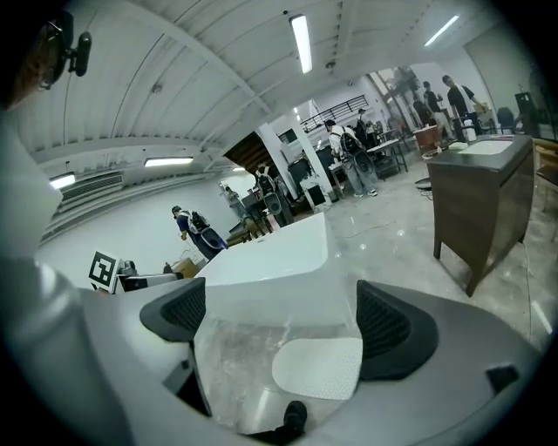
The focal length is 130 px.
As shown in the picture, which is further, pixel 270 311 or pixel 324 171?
pixel 324 171

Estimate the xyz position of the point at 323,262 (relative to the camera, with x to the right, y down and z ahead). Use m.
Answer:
(0.203, 0.202, 0.590)

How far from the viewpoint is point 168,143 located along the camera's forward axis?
1.787 meters

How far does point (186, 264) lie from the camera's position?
2137 millimetres

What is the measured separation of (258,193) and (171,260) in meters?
2.914

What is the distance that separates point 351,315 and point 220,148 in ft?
13.757

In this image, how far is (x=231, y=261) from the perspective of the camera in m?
1.199

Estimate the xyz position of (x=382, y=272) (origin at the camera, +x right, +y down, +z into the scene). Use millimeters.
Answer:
(828, 429, 882)

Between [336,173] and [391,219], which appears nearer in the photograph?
[391,219]

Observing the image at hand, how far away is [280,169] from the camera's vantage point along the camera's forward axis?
136.12 inches

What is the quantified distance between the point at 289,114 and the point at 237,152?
6.966 feet

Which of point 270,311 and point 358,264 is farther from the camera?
point 358,264

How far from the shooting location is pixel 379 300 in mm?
51

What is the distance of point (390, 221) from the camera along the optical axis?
4.398ft

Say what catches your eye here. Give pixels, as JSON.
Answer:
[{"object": "mat", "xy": [319, 367]}]

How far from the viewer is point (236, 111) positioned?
6.775 feet

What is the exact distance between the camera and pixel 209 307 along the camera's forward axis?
114.7 cm

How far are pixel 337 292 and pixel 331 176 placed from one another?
3067mm
